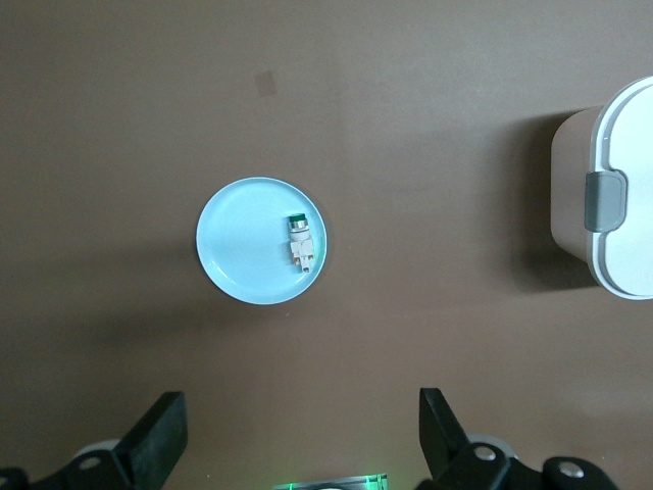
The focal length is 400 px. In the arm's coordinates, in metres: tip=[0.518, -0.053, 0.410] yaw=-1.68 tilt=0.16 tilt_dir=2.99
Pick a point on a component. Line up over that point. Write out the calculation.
Component: at (300, 234)
Going straight down, the gripper lands at: (324, 224)
Offset right in the image ≈ -0.032 m
Offset up in the image ≈ -0.011 m
Image right, in the arm's axes = (cos(yaw), sin(yaw)) = (cos(-1.68), sin(-1.68)) = (-0.109, -0.994)
Image up, in the arm's axes = (-sin(yaw), cos(yaw)) = (0.994, -0.109)
Move = offset right * image right + offset up * image up = -0.032 * (-0.109, -0.994) + (-0.011) * (0.994, -0.109) = (-0.007, 0.033) m
Target = tip + move = (0.518, -0.053) + (-0.007, 0.033) = (0.511, -0.020) m
Distance to move = sqrt((-0.007)^2 + 0.033^2) = 0.034 m
Already lined up (within 0.02 m)? 0.034 >= 0.02, so no
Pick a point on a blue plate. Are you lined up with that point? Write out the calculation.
Blue plate: at (243, 239)
Going straight down, the gripper lands at: (324, 224)
Offset right in the image ≈ -0.117 m
Offset up in the image ≈ -0.022 m
Image right, in the arm's axes = (cos(yaw), sin(yaw)) = (cos(-1.68), sin(-1.68)) = (-0.109, -0.994)
Image up, in the arm's axes = (-sin(yaw), cos(yaw)) = (0.994, -0.109)
Move = offset right * image right + offset up * image up = -0.117 * (-0.109, -0.994) + (-0.022) * (0.994, -0.109) = (-0.009, 0.119) m
Target = tip + move = (0.518, -0.053) + (-0.009, 0.119) = (0.509, 0.066) m
Distance to move = sqrt((-0.009)^2 + 0.119^2) = 0.119 m
Lined up (within 0.02 m)? 0.119 >= 0.02, so no
